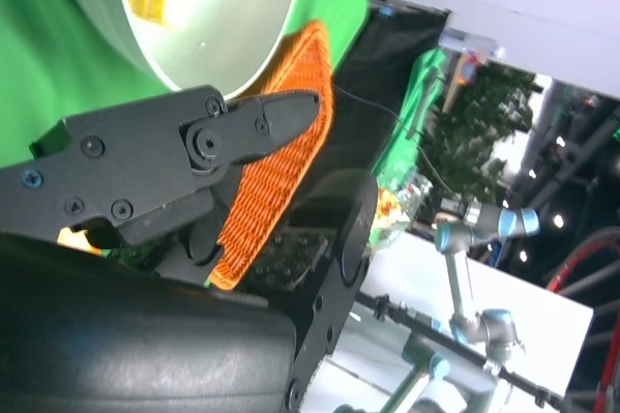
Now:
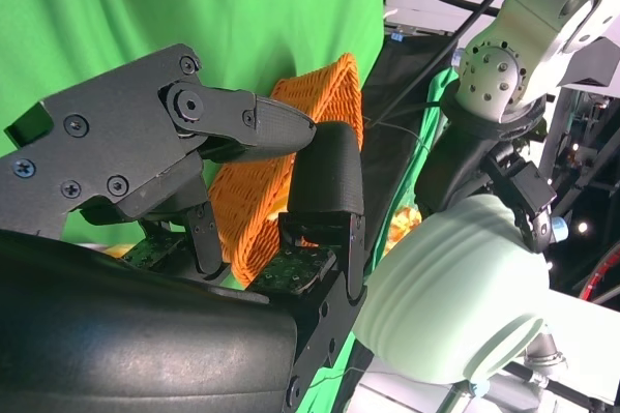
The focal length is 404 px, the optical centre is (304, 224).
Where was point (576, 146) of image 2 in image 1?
[559, 139]
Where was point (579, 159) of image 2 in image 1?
[561, 153]
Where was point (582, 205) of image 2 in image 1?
[559, 198]
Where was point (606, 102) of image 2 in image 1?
[592, 97]
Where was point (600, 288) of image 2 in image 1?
[568, 279]
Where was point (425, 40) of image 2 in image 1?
[414, 17]
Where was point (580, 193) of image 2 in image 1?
[558, 186]
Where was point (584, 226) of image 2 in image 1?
[559, 218]
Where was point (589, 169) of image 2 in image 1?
[570, 163]
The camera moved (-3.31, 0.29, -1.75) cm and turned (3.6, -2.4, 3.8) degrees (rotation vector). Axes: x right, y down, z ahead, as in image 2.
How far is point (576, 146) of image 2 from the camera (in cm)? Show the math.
Match in image 1: (559, 139)
Lens distortion: small
With the camera's turn undone = (559, 139) rotated by (-3.6, 2.4, -3.8) degrees = (574, 146)
Disparity in x = 574 - 576 = -2 px, too small to triangulate
Depth by eye ≈ 561.6 cm
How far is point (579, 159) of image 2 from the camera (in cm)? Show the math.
Match in image 1: (561, 153)
Lens distortion: small
With the camera's turn undone = (561, 153) rotated by (-3.6, 2.4, -3.8) degrees = (578, 160)
Disparity in x = 578 - 579 = -1 px, too small to triangulate
Depth by eye ≈ 564.5 cm
